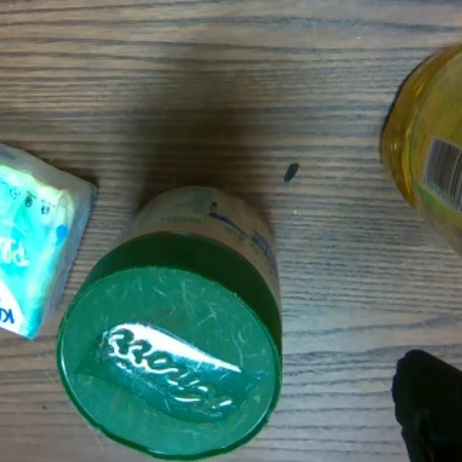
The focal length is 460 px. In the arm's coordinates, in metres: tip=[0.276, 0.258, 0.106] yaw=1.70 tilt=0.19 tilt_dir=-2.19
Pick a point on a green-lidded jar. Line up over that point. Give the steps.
Green-lidded jar: pixel (170, 361)
Where the gripper would land: (189, 304)
Offset right in the image ≈ -0.005 m
Offset up in the image ≈ -0.017 m
Image right, in the arm's axes = (cos(yaw), sin(yaw)) = (cos(1.70), sin(1.70)) = (-0.129, 0.992)
Image up, in the arm's axes = (-sin(yaw), cos(yaw)) = (-0.992, -0.129)
Move = offset right * image right + offset up * image up = -0.005 * (-0.129, 0.992) + (-0.017) * (-0.992, -0.129) = (0.018, -0.003) m
Target = tip + move = (0.276, 0.258) + (0.018, -0.003) = (0.294, 0.255) m
Length of the move = sqrt(0.018^2 + (-0.003)^2) = 0.018 m
Lined up before the move (within 0.02 m)? 0.018 < 0.02, so yes
